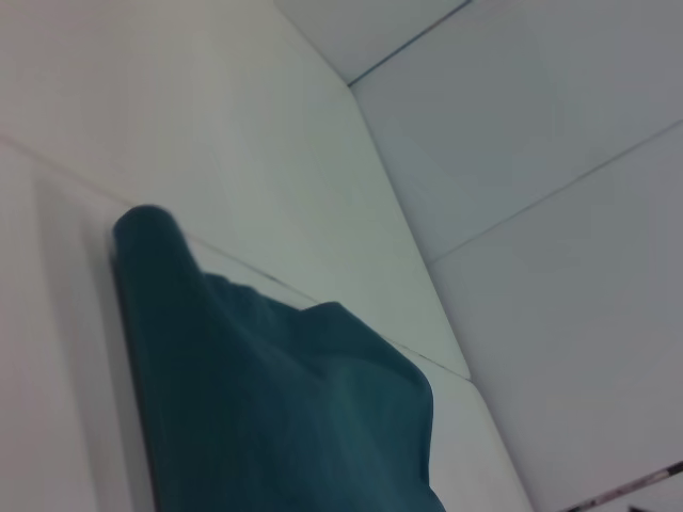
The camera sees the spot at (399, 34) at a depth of 1.123 m.
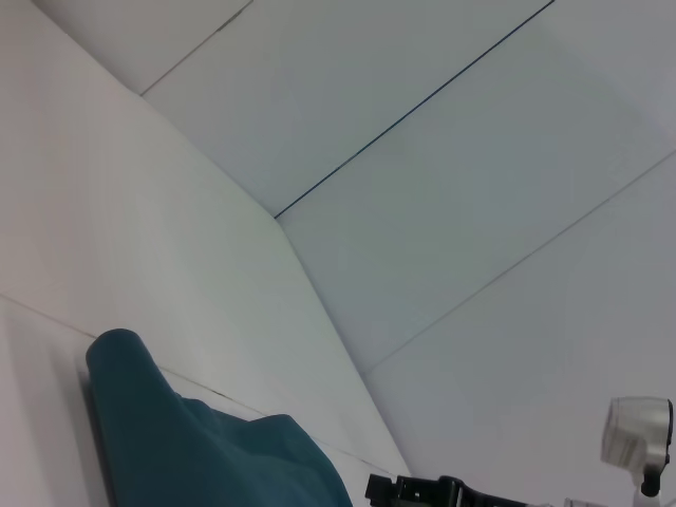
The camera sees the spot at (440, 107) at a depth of 1.187 m.
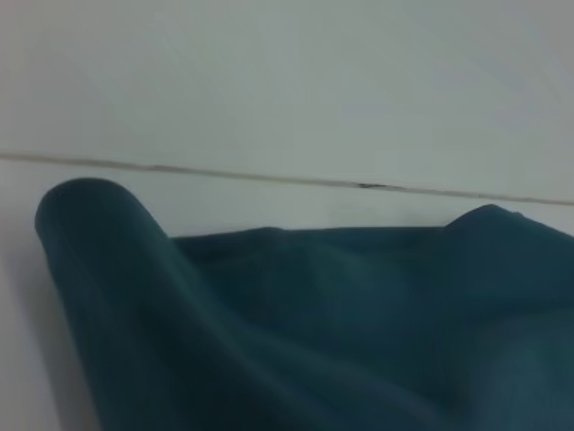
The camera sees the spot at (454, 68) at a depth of 0.540 m.
